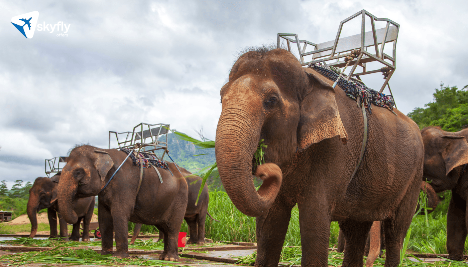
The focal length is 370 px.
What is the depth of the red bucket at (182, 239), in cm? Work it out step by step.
Endpoints: (182, 232), (181, 247)
Real size ≈ 28.2 cm
Size in pixels = sqrt((182 - 181)^2 + (247 - 232)^2) = 15 px
Distance = focal length * real size / size in pixels = 370 * 28.2 / 15 = 695.6 cm
